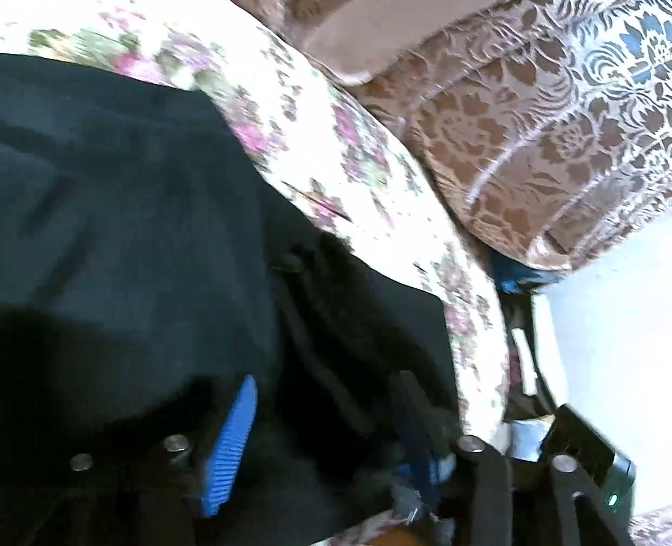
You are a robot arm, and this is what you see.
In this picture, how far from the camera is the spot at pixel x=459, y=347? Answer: Depth: 559 mm.
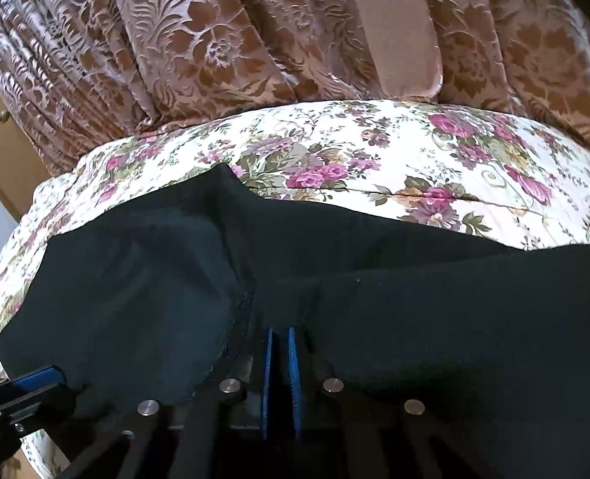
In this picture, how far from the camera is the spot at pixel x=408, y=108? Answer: Depth: 324 mm.
